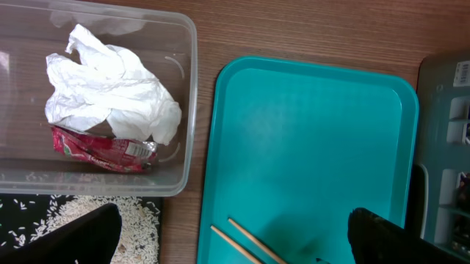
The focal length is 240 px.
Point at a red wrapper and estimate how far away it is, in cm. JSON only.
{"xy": [121, 155], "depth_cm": 30.8}
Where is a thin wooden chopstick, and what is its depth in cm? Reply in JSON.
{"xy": [240, 228], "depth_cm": 34.4}
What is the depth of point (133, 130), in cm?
31.8
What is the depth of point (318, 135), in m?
0.35
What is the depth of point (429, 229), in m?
0.33
